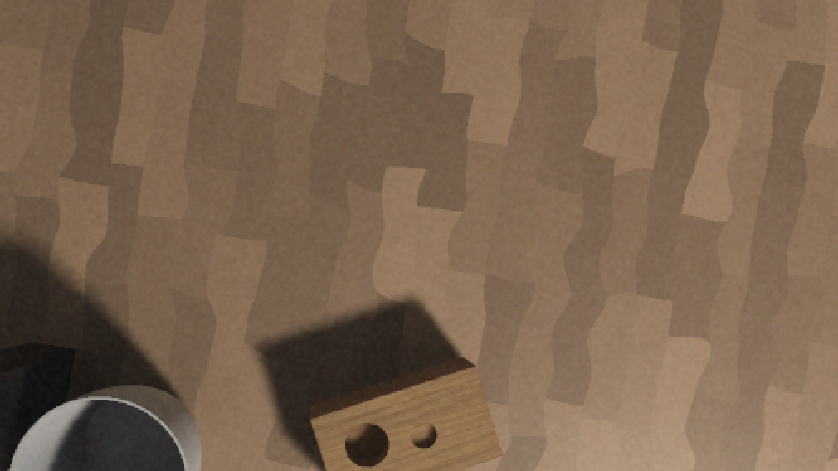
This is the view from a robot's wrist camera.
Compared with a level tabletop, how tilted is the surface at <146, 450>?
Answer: 0 deg
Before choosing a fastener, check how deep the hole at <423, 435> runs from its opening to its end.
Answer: 5 millimeters
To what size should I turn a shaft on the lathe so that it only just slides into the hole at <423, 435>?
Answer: 12 millimeters
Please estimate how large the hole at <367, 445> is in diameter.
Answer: 20 millimeters
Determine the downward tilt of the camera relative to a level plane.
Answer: 84 deg
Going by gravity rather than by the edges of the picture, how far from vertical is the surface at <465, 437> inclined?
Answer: 90 deg
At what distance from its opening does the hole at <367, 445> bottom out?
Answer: 16 millimeters
